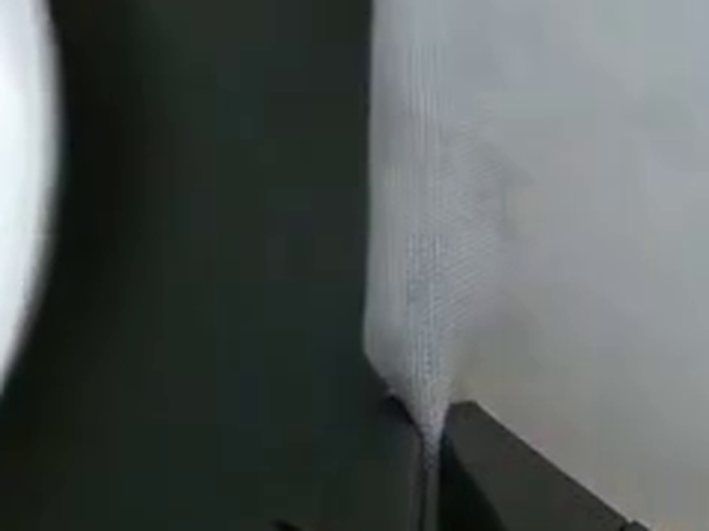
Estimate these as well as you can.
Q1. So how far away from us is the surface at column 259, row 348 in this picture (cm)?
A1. 23.8 centimeters.

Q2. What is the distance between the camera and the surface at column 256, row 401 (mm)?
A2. 237 millimeters.

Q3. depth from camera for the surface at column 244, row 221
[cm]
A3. 24.1 centimeters.

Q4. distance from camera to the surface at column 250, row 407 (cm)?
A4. 23.8 centimeters.

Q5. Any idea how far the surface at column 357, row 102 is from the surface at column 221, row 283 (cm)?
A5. 5.6 centimeters.

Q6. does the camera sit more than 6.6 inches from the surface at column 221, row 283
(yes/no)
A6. Yes.

